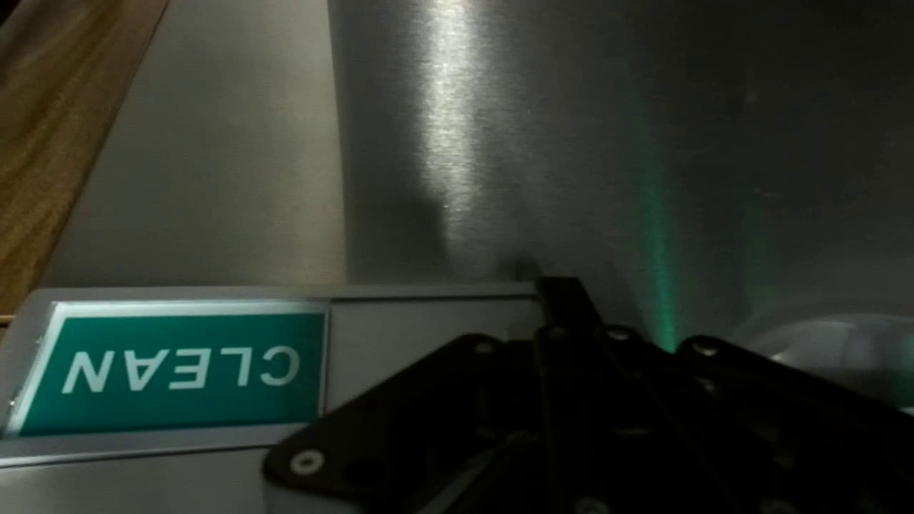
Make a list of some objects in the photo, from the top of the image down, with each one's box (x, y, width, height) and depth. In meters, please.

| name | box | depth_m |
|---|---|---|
| brown wooden cabinet | [0, 0, 167, 318] | 0.266 |
| green and silver sign | [6, 301, 322, 135] | 0.148 |

